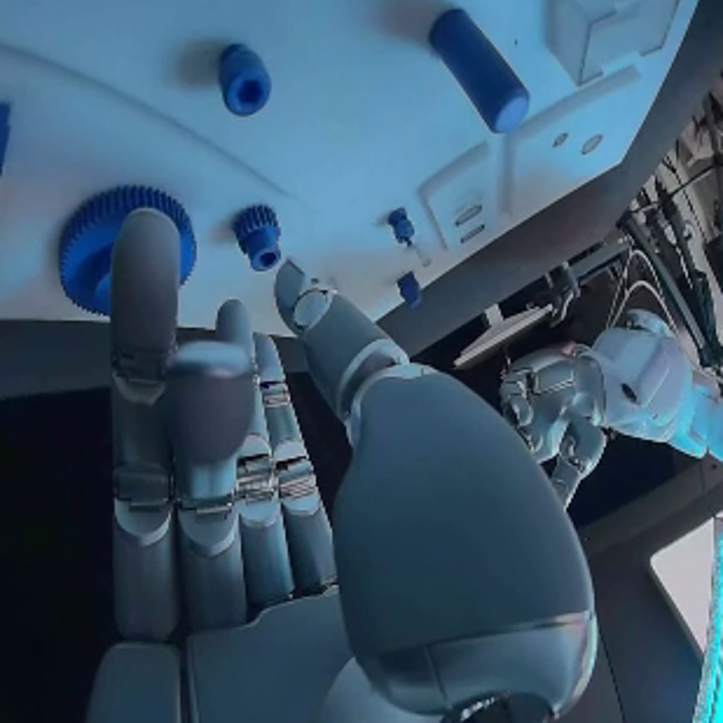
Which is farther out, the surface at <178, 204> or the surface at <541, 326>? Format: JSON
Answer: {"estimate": "surface at <541, 326>"}
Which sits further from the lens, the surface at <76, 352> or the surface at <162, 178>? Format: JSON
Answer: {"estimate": "surface at <76, 352>"}
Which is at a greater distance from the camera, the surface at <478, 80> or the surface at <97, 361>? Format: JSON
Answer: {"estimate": "surface at <97, 361>"}
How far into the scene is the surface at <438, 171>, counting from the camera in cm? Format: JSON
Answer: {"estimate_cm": 18.5}
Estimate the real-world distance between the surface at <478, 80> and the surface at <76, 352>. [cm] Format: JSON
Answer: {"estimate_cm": 23.6}
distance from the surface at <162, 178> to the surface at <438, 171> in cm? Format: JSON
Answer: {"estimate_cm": 15.4}
